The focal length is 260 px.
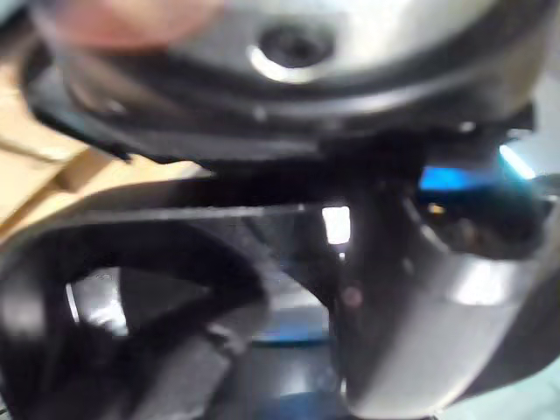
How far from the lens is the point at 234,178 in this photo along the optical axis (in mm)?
69

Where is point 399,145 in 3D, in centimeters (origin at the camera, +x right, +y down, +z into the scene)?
(2.0, -1.5, 4.9)

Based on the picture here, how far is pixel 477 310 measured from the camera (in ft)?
0.122

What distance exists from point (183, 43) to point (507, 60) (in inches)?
1.94

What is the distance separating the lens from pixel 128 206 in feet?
0.248

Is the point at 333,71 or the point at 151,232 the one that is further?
the point at 151,232

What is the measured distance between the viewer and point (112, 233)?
0.104 metres

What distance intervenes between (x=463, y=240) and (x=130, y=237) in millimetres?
109

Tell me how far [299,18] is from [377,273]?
43 mm

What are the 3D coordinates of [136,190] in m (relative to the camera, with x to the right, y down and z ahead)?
(-0.049, -0.011, 0.083)

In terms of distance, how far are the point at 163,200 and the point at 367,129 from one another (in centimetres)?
5.4

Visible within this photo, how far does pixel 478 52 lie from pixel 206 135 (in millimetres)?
46

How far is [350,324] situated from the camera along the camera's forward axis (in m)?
0.062

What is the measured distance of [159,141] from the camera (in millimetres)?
52

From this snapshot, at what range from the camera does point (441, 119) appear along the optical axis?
0.045 meters

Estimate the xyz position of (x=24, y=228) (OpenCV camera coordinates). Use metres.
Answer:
(-0.093, 0.001, 0.090)

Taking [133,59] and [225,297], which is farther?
[225,297]

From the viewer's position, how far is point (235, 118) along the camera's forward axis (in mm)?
46

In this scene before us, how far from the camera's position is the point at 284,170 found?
0.200 feet

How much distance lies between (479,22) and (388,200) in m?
0.028
